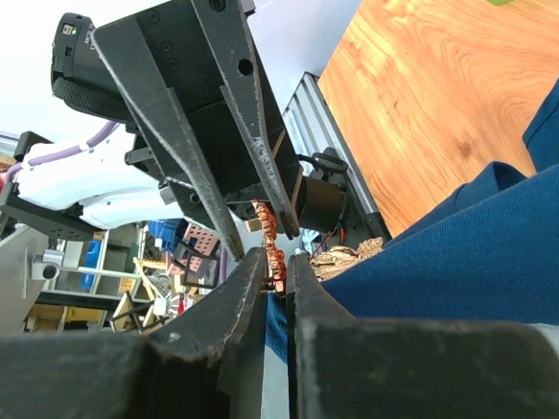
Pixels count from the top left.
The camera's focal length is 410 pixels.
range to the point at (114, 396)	32 millimetres.
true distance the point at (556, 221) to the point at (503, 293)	30 millimetres.
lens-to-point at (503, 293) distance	140 millimetres.
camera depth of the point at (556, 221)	134 millimetres.
